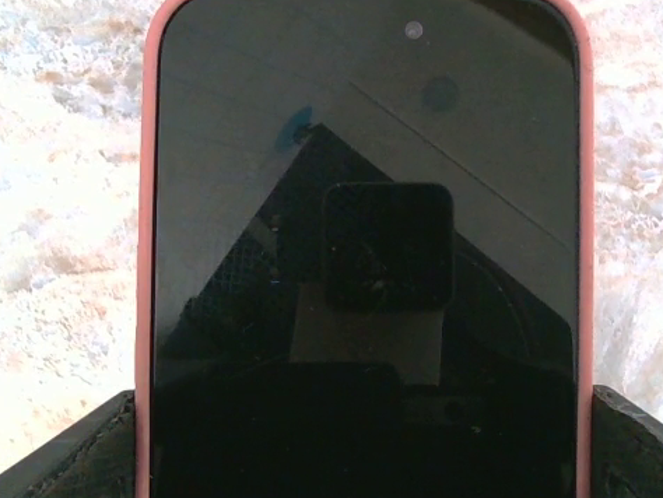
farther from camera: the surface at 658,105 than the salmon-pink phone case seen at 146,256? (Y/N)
Y

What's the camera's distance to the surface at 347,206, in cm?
Roughly 8.8 cm

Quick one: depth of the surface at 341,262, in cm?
Roughly 8.8 cm

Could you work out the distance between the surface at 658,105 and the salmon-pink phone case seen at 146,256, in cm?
Roughly 33.8 cm

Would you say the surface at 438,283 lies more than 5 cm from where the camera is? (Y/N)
Y

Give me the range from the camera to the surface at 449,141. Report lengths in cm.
Roughly 8.7 cm

